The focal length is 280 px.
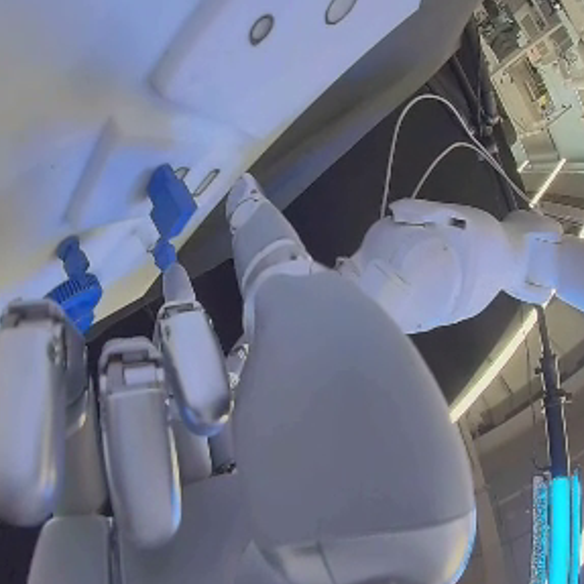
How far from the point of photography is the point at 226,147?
0.553 feet

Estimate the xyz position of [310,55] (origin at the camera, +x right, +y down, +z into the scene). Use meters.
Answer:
(0.013, -0.110, 0.139)

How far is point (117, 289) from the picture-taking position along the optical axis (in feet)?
0.792

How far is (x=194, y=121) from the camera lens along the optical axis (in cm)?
12.3

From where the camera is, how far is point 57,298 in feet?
0.429

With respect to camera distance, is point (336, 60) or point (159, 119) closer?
point (159, 119)

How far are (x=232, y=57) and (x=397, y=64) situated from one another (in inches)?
10.74

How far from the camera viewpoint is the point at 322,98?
22.7cm

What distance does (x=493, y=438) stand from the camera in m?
2.359

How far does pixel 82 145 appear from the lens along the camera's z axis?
0.080 metres

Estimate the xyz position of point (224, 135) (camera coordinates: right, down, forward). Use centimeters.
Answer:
(-4.0, -7.8, 15.6)

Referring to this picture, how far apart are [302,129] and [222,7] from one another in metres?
0.201

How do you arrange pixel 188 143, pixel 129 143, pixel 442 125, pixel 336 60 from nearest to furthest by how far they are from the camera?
pixel 129 143, pixel 188 143, pixel 336 60, pixel 442 125

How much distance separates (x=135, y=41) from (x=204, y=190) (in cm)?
13.0

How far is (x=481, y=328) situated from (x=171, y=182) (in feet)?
4.478

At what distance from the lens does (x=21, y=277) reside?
0.097 m

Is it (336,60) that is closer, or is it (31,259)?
(31,259)

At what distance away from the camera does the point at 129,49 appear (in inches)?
2.58

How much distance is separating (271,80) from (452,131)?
2.192ft

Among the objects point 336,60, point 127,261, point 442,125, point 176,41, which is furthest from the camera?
point 442,125

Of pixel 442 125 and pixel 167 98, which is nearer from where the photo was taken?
pixel 167 98

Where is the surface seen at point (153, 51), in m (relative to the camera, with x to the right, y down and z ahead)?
(-0.046, -0.068, 0.074)

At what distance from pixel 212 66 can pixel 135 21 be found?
3.9 cm
